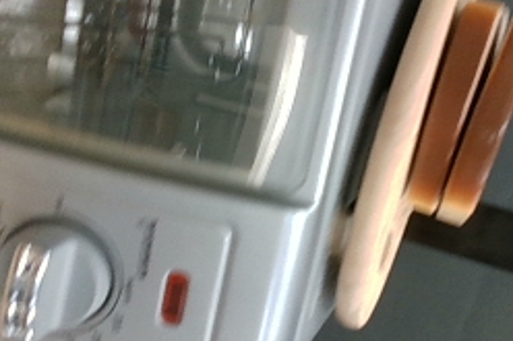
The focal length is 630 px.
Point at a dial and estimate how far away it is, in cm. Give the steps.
Pixel: (52, 267)
Opposite edges: (48, 219), (60, 332)
Size in the image = √((60 - 48)² + (332 - 219)²) = 114 px
Actual size ≈ 3.6 cm
Depth = focal length · actual size / size in the image = 630 · 3.6 / 114 = 19.9 cm
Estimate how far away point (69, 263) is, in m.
0.193
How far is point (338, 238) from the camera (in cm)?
23.5
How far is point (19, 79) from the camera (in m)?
0.213
